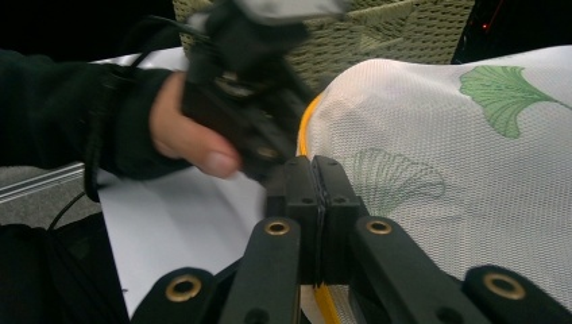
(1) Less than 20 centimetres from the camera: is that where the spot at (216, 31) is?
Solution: Yes.
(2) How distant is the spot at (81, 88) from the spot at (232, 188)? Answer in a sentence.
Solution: Measured point to point, the spot at (232, 188) and the spot at (81, 88) are 15.1 centimetres apart.
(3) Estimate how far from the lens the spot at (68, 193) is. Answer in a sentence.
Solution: The distance between the lens and the spot at (68, 193) is 112.1 centimetres.
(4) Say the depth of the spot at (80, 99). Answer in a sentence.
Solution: Looking through the camera, the spot at (80, 99) is about 23.2 centimetres away.
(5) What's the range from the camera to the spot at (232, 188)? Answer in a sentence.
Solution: In camera coordinates, the spot at (232, 188) has a depth of 29.0 centimetres.
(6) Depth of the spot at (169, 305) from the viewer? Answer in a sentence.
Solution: From where the picture was taken, the spot at (169, 305) is about 5.2 centimetres away.
